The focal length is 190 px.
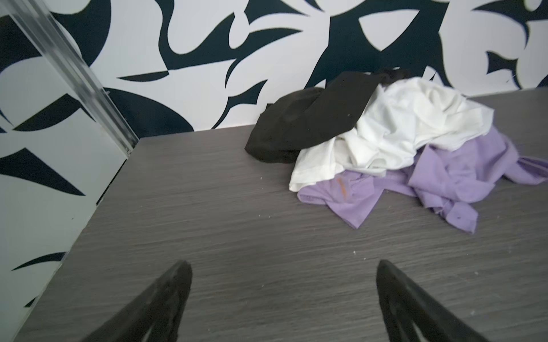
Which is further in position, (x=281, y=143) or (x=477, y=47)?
(x=477, y=47)

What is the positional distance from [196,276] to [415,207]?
30.5 centimetres

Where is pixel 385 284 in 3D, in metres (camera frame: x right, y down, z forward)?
(0.047, 0.051, 0.086)

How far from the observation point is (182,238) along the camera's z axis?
0.270 m

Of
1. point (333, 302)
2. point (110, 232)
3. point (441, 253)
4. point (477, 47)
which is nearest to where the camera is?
point (333, 302)

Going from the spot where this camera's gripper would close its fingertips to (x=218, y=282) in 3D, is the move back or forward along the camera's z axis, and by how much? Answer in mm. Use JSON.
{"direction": "forward", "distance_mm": 134}

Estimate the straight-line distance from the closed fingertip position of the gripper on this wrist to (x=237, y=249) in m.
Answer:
0.178

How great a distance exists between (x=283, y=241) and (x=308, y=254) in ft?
0.116

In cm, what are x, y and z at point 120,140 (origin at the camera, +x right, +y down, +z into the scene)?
(-37.8, -5.1, 44.8)

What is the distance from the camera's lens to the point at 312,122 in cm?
27.9

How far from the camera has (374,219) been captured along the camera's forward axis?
266mm

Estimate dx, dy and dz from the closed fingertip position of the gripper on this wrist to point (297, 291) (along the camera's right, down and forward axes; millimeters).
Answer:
(19, 84, 121)

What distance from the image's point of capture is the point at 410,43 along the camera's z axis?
0.405m

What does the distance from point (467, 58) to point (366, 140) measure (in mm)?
393

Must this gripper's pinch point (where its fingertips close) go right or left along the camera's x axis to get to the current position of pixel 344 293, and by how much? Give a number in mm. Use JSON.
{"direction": "right", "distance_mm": 71}

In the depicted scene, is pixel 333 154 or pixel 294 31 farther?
pixel 294 31

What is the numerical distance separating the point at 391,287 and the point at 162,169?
39.9 cm

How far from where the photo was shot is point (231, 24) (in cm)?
35.4

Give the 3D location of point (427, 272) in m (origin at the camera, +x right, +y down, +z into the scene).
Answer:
(0.167, 0.116, 0.217)

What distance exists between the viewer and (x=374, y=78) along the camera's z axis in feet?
0.945

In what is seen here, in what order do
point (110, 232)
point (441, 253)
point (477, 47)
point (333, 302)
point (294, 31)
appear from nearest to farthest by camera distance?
point (333, 302) → point (441, 253) → point (110, 232) → point (294, 31) → point (477, 47)

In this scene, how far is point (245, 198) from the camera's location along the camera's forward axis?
307mm

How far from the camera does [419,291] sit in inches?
2.82

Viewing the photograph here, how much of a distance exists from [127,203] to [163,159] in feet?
0.329

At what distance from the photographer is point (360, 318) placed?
195 mm

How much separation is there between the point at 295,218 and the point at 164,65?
379mm
